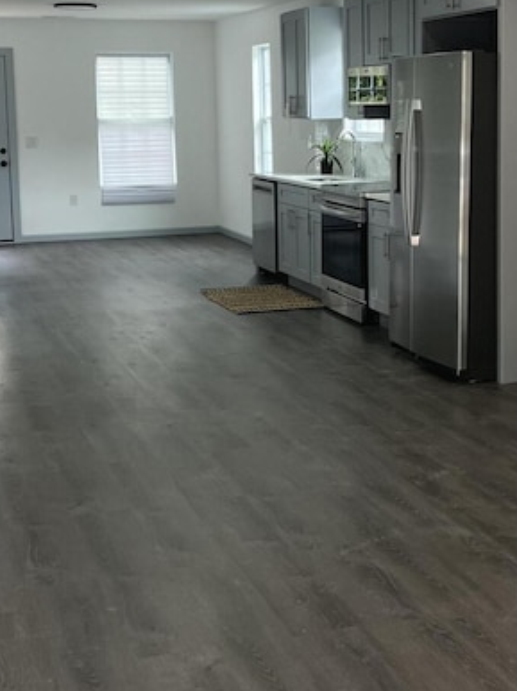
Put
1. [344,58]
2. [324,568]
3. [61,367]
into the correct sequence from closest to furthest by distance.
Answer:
[324,568] → [61,367] → [344,58]

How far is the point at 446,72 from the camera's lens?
5.63 metres

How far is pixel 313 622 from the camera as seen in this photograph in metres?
3.32

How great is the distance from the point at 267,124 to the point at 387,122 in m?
2.96

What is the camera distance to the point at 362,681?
118 inches

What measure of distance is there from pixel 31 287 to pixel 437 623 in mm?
6537

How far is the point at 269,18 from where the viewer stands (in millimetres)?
10331

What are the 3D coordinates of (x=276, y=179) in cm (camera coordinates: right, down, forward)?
(15, -142, 909)

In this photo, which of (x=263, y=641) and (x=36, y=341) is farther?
(x=36, y=341)

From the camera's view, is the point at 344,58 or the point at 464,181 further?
the point at 344,58

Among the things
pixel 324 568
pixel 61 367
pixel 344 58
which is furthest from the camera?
pixel 344 58

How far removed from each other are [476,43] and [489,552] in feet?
11.8

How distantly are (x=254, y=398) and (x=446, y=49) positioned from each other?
249cm

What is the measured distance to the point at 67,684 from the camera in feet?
9.91

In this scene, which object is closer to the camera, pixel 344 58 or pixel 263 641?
pixel 263 641

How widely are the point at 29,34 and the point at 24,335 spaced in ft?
17.3

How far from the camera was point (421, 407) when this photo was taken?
5530mm

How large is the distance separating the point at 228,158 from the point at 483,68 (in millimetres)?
6741

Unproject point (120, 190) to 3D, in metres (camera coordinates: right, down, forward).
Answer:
(-1.56, -1.77, 12.12)

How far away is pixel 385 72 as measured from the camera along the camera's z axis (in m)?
7.43

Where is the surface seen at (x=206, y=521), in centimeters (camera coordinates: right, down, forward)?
(-19, 65, 412)

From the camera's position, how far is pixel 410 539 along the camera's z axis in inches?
153

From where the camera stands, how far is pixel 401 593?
11.4 feet
